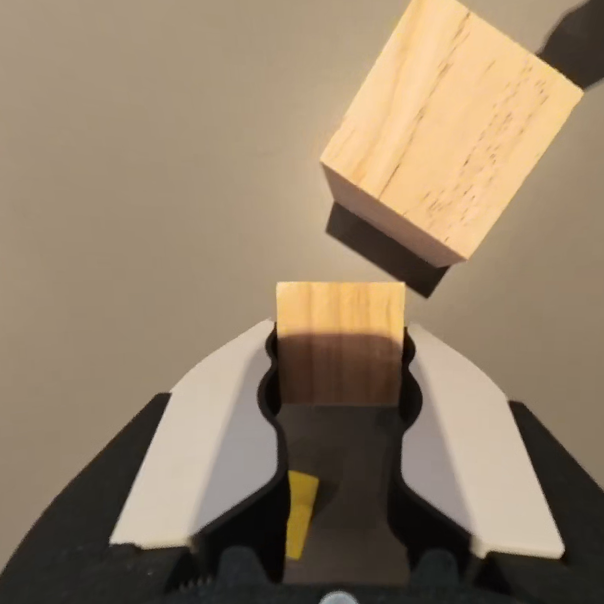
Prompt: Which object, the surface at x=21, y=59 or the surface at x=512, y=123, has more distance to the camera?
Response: The surface at x=21, y=59

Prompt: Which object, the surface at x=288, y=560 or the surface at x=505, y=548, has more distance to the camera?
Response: The surface at x=288, y=560

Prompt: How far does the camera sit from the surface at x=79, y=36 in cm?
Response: Roughly 18 cm

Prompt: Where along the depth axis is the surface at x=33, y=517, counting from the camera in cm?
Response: Roughly 19 cm

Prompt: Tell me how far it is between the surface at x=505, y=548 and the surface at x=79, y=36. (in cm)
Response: Roughly 22 cm

